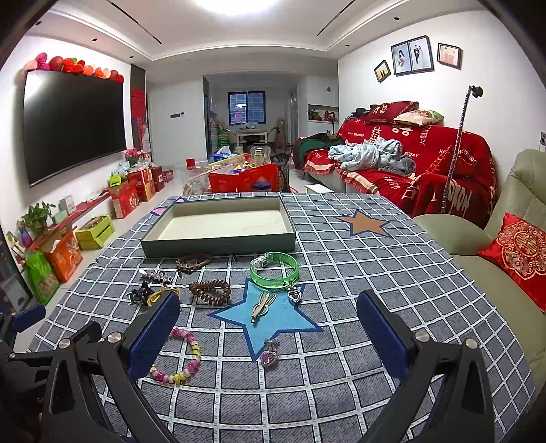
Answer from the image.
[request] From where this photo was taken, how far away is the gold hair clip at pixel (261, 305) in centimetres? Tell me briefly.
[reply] Roughly 25.6 cm.
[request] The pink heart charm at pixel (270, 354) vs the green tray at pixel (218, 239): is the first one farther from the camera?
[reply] no
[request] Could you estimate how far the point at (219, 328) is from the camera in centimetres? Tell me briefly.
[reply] Depth: 22.6 cm.
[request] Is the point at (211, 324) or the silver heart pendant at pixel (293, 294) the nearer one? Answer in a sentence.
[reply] The point at (211, 324) is nearer the lens.
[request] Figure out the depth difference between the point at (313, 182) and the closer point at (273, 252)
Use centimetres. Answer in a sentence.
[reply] It's 252.1 cm farther away.
